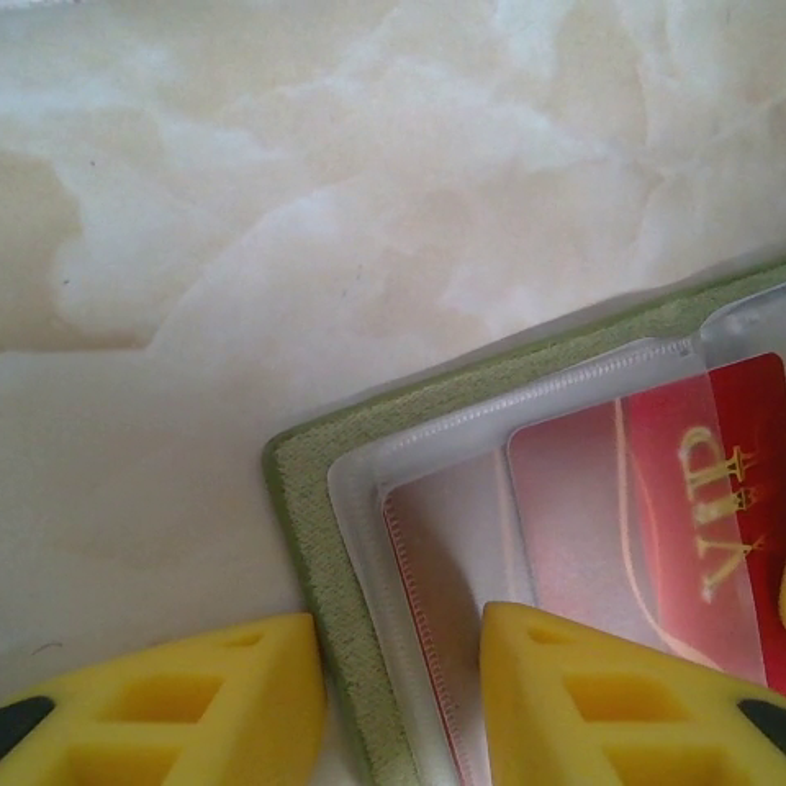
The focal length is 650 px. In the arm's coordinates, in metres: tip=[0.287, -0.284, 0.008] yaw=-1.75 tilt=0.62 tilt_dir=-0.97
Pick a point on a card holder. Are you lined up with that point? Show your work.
Card holder: at (426, 500)
Spot straight below the gripper: (389, 632)
Gap right in the picture: about 0.006 m
Gap up in the picture: about 0.018 m
Picture right, in the arm's axes = (cos(yaw), sin(yaw)) = (cos(-1.75), sin(-1.75)) = (-0.178, -0.984)
Picture up, in the arm's axes = (-sin(yaw), cos(yaw)) = (0.984, -0.178)
Move = gap right * picture right + gap up * picture up = 0.006 * (-0.178, -0.984) + 0.018 * (0.984, -0.178) = (0.017, -0.009) m
Target = tip + move = (0.287, -0.284) + (0.017, -0.009) = (0.304, -0.293) m
Distance to move = sqrt(0.017^2 + (-0.009)^2) = 0.019 m
Lined up (within 0.02 m)? 0.019 < 0.02, so yes
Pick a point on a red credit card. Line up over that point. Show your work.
Red credit card: at (660, 500)
Spot straight below the gripper: (389, 632)
Gap right in the picture: about 0.049 m
Gap up in the picture: about 0.016 m
Picture right, in the arm's axes = (cos(yaw), sin(yaw)) = (cos(-1.75), sin(-1.75)) = (-0.178, -0.984)
Picture up, in the arm's axes = (-sin(yaw), cos(yaw)) = (0.984, -0.178)
Move = gap right * picture right + gap up * picture up = 0.049 * (-0.178, -0.984) + 0.016 * (0.984, -0.178) = (0.007, -0.051) m
Target = tip + move = (0.287, -0.284) + (0.007, -0.051) = (0.294, -0.335) m
Distance to move = sqrt(0.007^2 + (-0.051)^2) = 0.051 m
Lined up before moving (within 0.02 m)? 0.051 >= 0.02, so no
